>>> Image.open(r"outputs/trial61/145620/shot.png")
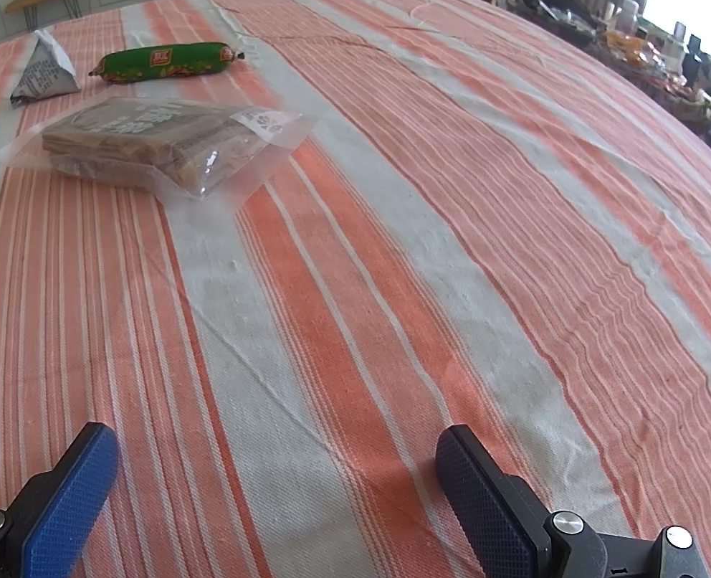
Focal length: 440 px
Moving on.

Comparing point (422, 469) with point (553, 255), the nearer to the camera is point (422, 469).
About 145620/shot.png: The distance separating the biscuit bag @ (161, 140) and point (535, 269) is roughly 165 mm.
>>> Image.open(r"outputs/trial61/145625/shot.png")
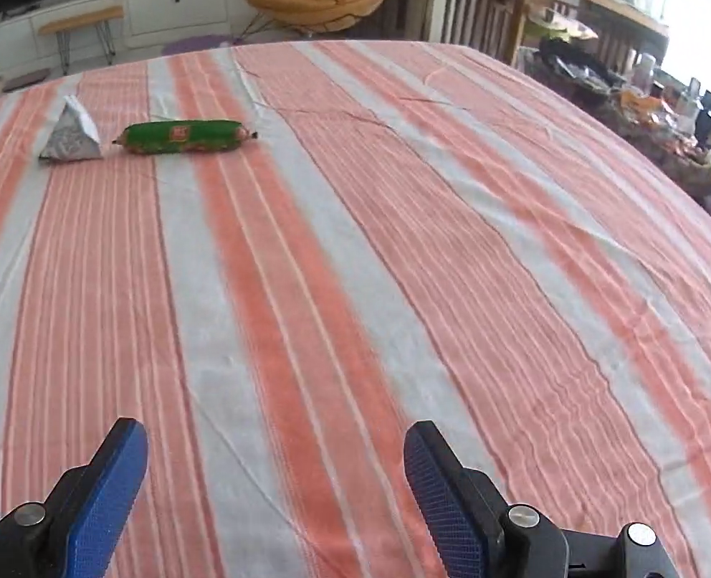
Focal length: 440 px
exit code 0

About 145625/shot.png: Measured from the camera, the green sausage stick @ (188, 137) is 288 mm away.
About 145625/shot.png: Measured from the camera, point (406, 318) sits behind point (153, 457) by 67 mm.
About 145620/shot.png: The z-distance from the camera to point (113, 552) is 88 mm.
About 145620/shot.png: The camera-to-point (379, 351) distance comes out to 141 mm.
